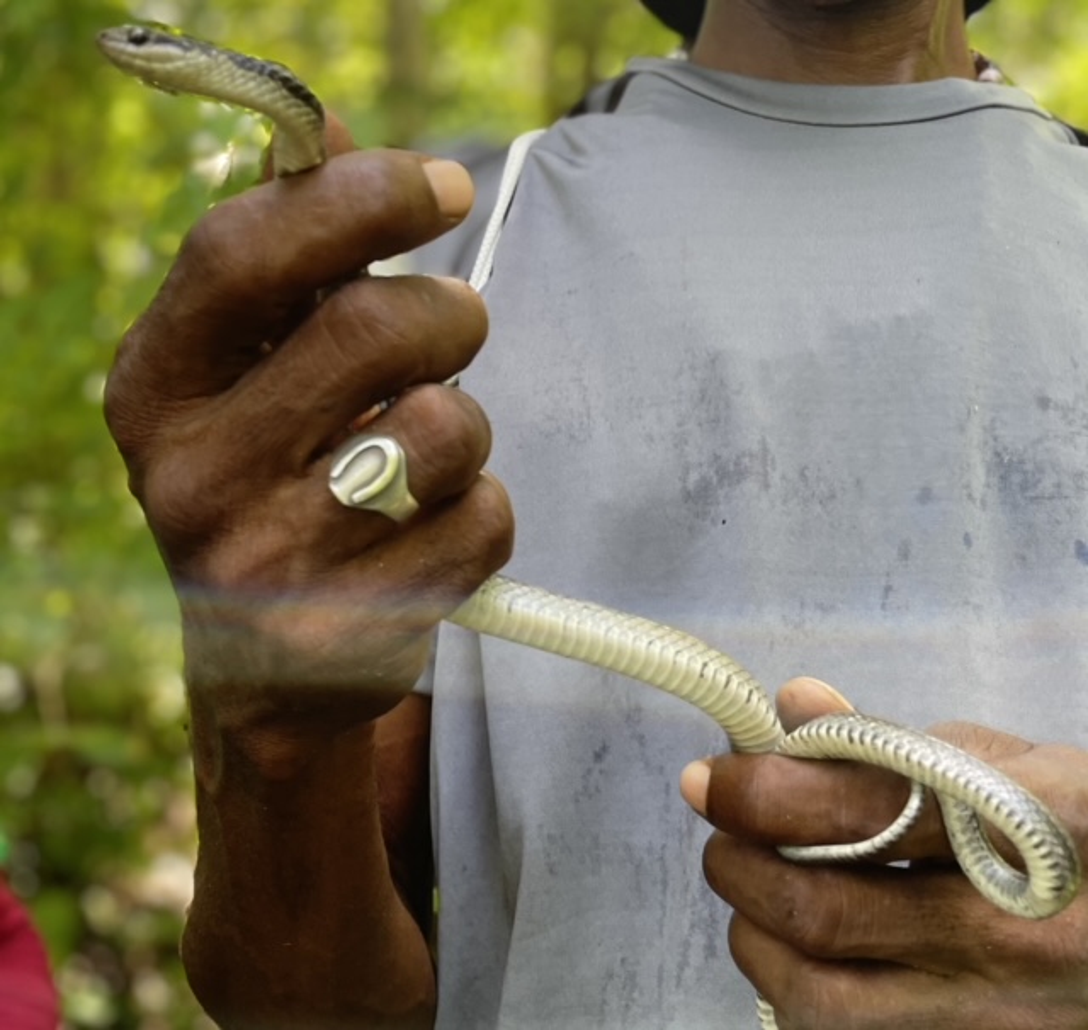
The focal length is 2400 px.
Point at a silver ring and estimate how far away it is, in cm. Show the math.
Pixel: (373, 476)
Endpoints: (340, 446), (412, 515)
Apparent span = sqrt((412 - 340)^2 + (515 - 446)^2) = 100 px
True span: about 1.9 cm
Depth = focal length * true span / apparent span = 2400 * 1.9 / 100 = 45.6 cm
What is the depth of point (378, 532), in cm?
46.5
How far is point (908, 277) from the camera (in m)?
0.601
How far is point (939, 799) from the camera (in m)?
0.488
